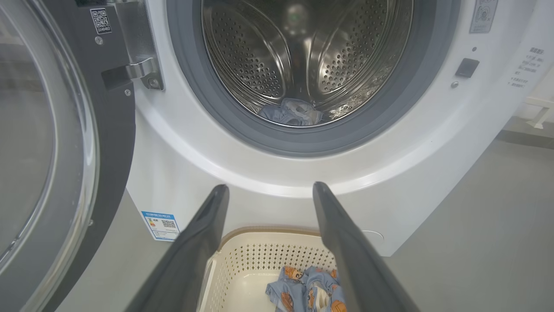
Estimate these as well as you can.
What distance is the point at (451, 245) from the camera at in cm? 57.5 centimeters.
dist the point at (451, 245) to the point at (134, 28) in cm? 82.6 centimeters.
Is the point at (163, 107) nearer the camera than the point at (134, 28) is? No.
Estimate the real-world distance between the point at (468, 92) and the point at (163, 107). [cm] 40.9 centimeters.
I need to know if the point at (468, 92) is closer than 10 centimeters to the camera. No.
